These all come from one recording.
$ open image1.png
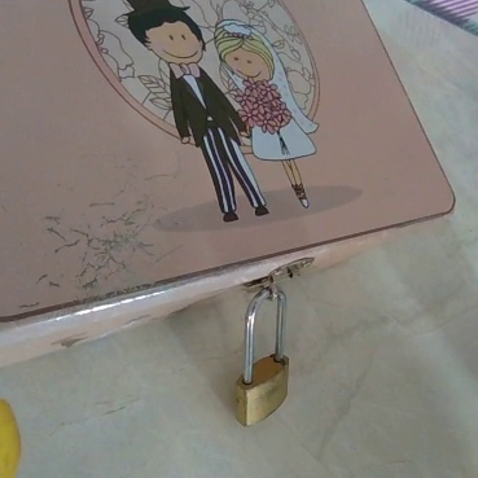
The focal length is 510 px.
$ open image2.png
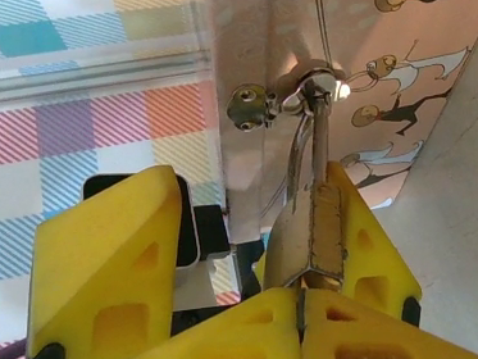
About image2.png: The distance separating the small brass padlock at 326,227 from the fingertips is 0.9 inches.
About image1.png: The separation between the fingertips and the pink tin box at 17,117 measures 4.8 inches.
